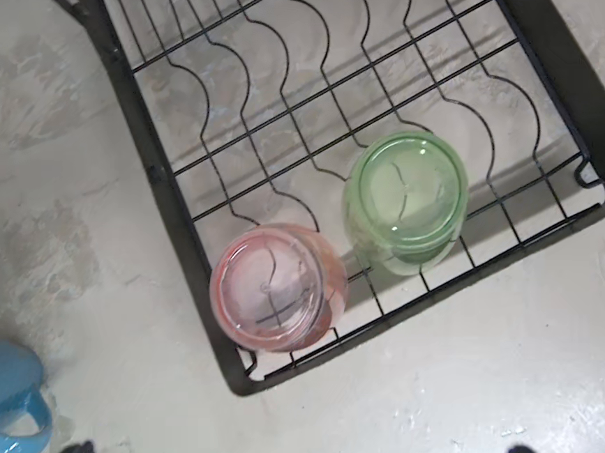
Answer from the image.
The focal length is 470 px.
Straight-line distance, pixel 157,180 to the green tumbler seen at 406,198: 17 cm.
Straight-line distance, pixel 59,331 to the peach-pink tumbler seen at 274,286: 23 cm.
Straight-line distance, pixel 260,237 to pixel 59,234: 23 cm.
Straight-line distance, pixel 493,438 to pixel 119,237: 32 cm.
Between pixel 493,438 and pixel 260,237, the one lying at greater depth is pixel 493,438.
